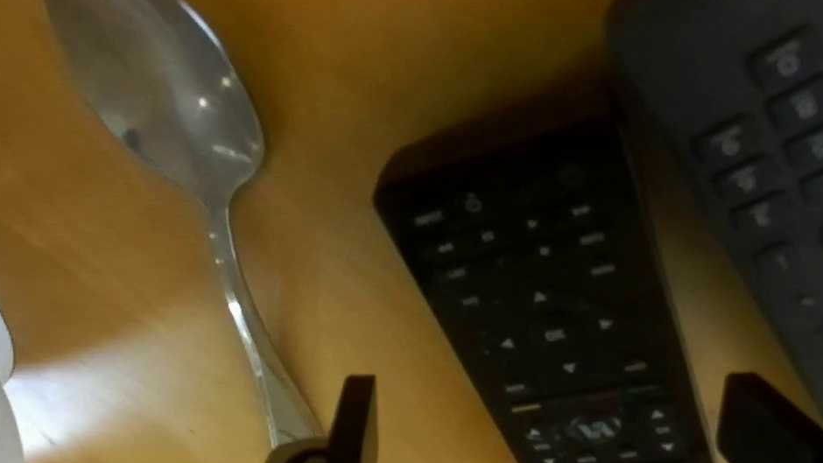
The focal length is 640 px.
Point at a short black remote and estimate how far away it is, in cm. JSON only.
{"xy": [516, 220], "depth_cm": 13.9}
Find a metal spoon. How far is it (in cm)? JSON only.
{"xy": [153, 75], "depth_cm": 14.9}
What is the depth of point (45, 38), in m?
0.155
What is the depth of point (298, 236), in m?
0.185
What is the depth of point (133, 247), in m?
0.198
